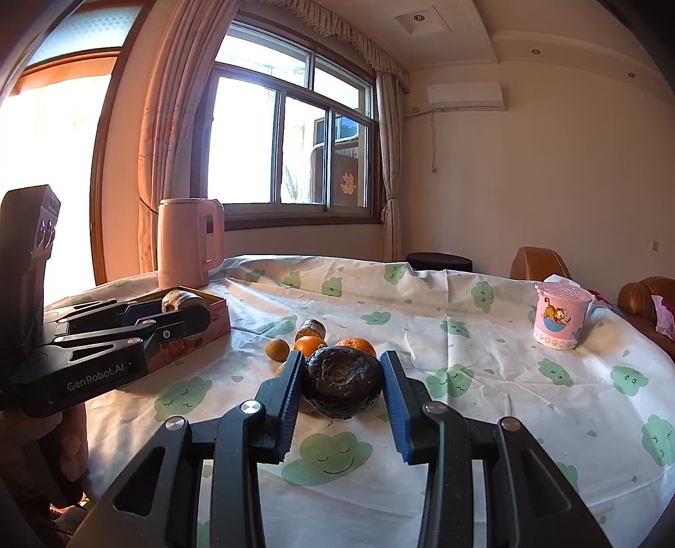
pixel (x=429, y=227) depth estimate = 8 ft
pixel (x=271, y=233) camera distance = 5 ft
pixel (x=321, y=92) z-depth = 6 ft
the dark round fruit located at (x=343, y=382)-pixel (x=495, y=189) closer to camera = the dark round fruit located at (x=343, y=382)
